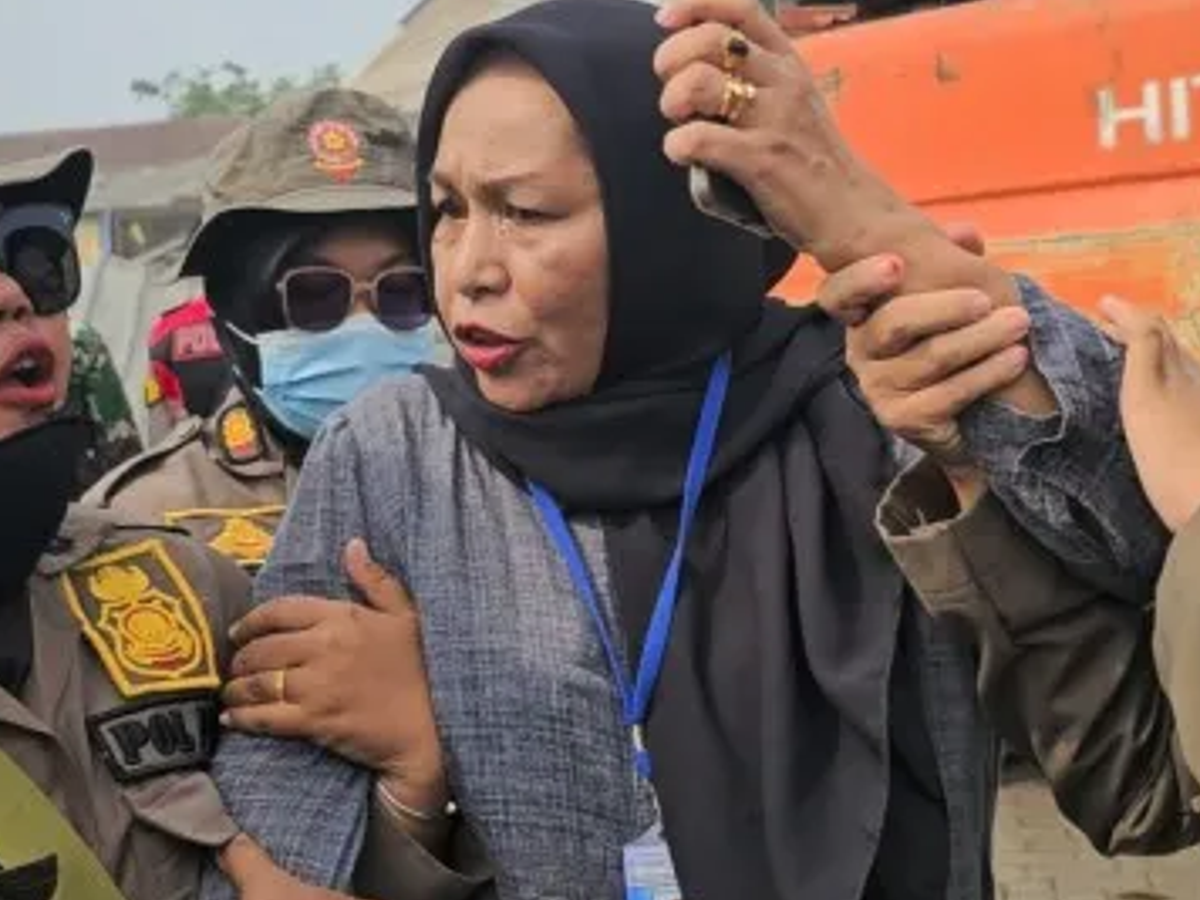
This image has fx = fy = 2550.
How much distance separates the camera from the blue surgical mask @ x=335, y=365 (inches)? Depth: 79.8 inches.
Determine the distance from the blue surgical mask @ x=335, y=365 to the spot at x=1046, y=608. (Unit: inches) Just about 39.3 inches.
Give me the range from the camera to the spot at x=284, y=291. (Unit: inches) Approximately 81.8 inches.
